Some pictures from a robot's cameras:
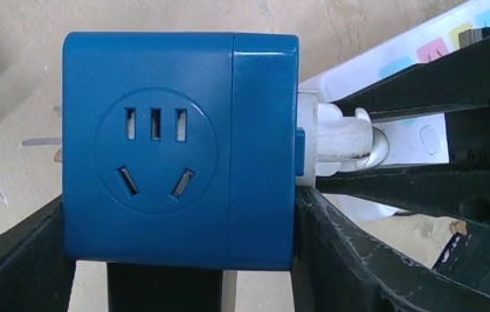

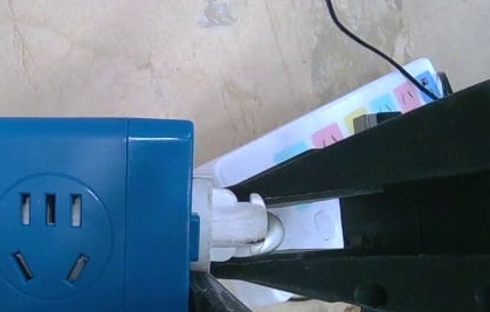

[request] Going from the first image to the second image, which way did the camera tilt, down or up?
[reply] up
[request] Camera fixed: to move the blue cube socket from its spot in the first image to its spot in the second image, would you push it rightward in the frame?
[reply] no
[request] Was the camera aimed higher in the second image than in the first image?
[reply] yes
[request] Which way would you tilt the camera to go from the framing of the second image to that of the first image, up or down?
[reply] down
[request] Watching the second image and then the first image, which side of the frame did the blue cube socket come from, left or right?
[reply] left
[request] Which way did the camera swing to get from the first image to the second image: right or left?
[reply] right
